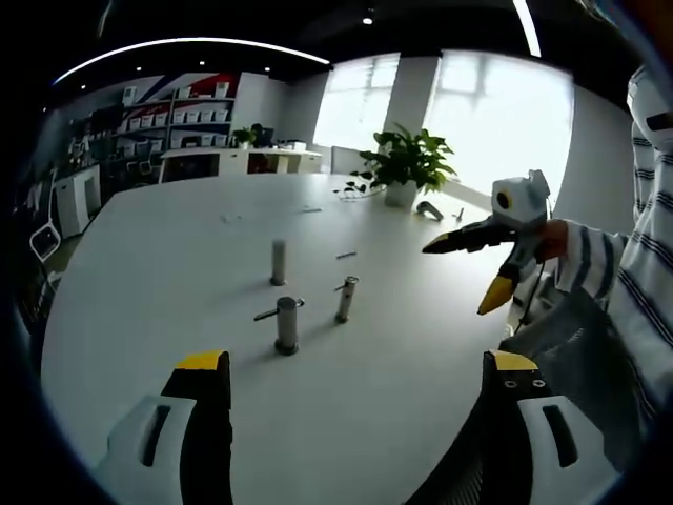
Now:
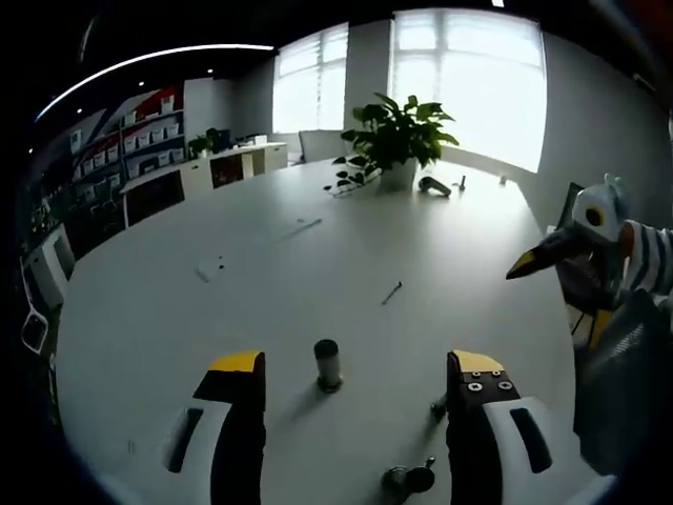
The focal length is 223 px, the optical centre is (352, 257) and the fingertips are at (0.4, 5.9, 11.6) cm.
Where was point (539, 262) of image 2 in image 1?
[455, 243]
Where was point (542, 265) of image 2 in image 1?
[458, 246]
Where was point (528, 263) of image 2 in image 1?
[443, 241]
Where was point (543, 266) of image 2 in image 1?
[459, 248]
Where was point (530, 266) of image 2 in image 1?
[446, 245]
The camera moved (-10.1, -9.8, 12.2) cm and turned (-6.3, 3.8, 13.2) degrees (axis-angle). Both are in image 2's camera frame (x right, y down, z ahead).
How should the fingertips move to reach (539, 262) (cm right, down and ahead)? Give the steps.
In image 1: (455, 243)
Lens distortion: too large to triangulate
Depth: about 21.2 cm
Right of the camera: about 24.3 cm
Down from the camera: about 0.7 cm
Offset = (right, down, depth) - fingertips = (24.3, 0.7, 21.2) - (0.4, 5.9, 11.6) = (23.9, -5.2, 9.6) cm
Is that point where the fingertips would close? no
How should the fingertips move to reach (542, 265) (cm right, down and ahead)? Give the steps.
In image 1: (458, 246)
Lens distortion: too large to triangulate
Depth: about 21.1 cm
Right of the camera: about 24.7 cm
Down from the camera: about 1.1 cm
Offset = (right, down, depth) - fingertips = (24.7, 1.1, 21.1) - (0.4, 5.9, 11.6) = (24.3, -4.8, 9.5) cm
Is that point where the fingertips would close? no
